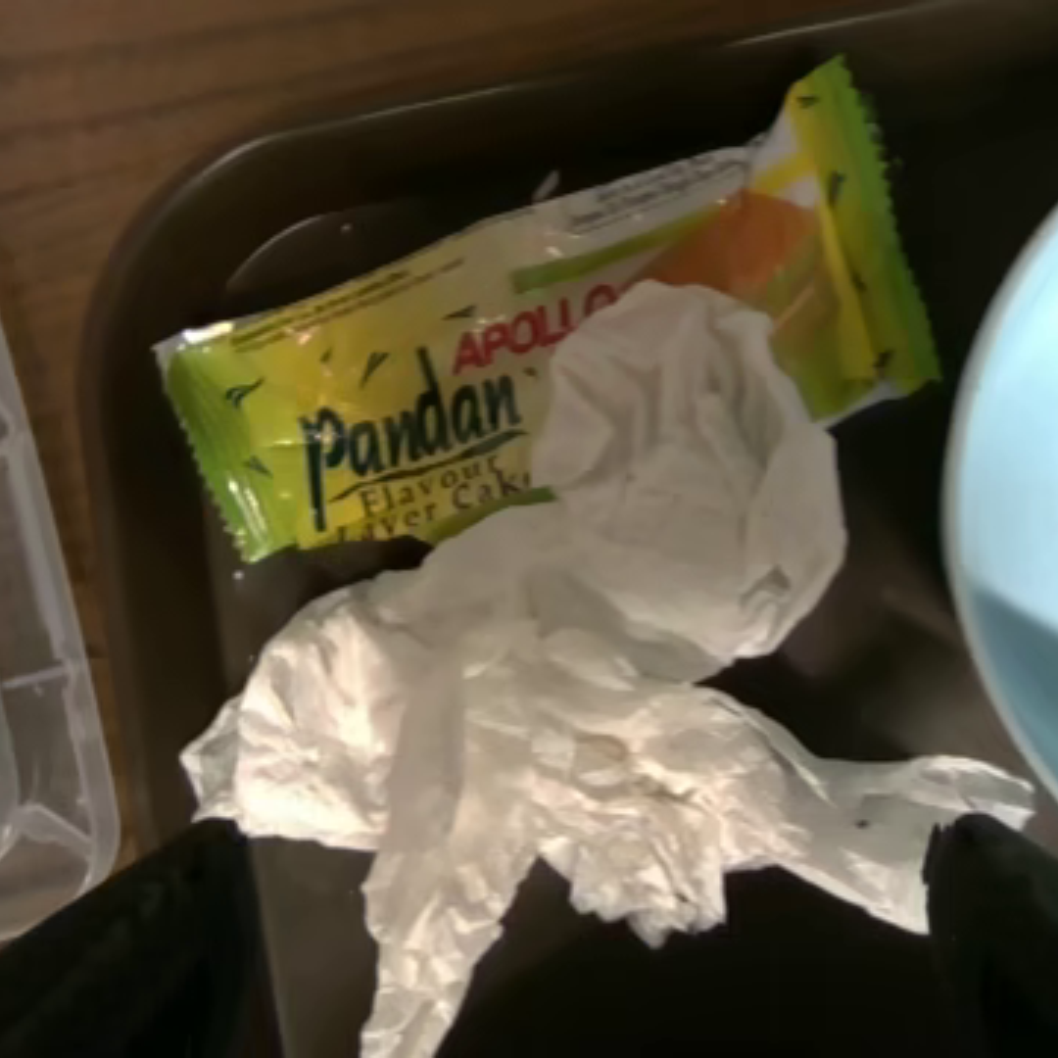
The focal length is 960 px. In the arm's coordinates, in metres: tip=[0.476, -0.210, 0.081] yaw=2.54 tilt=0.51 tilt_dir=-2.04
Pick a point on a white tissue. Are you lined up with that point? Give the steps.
White tissue: pixel (471, 730)
Spot straight below the gripper: (602, 769)
Gap right in the picture ~ -0.020 m
Gap up in the picture ~ 0.006 m
Picture right, in the arm's axes = (cos(yaw), sin(yaw)) = (cos(2.54), sin(2.54)) = (-0.824, 0.566)
Picture up, in the arm's axes = (-sin(yaw), cos(yaw)) = (-0.566, -0.824)
Move = gap right * picture right + gap up * picture up = -0.020 * (-0.824, 0.566) + 0.006 * (-0.566, -0.824) = (0.013, -0.016) m
New position = tip + move = (0.476, -0.210) + (0.013, -0.016) = (0.489, -0.226) m
Length of the move = sqrt(0.013**2 + (-0.016)**2) = 0.021 m
Lined up (within 0.02 m)? 0.021 >= 0.02, so no
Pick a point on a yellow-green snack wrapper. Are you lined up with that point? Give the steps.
Yellow-green snack wrapper: pixel (360, 398)
Spot straight below the gripper: (602, 769)
Gap right in the picture ~ -0.044 m
Gap up in the picture ~ 0.061 m
Picture right, in the arm's axes = (cos(yaw), sin(yaw)) = (cos(2.54), sin(2.54)) = (-0.824, 0.566)
Picture up, in the arm's axes = (-sin(yaw), cos(yaw)) = (-0.566, -0.824)
Move = gap right * picture right + gap up * picture up = -0.044 * (-0.824, 0.566) + 0.061 * (-0.566, -0.824) = (0.002, -0.075) m
New position = tip + move = (0.476, -0.210) + (0.002, -0.075) = (0.478, -0.285) m
Length of the move = sqrt(0.002**2 + (-0.075)**2) = 0.075 m
Lined up (within 0.02 m)? 0.075 >= 0.02, so no
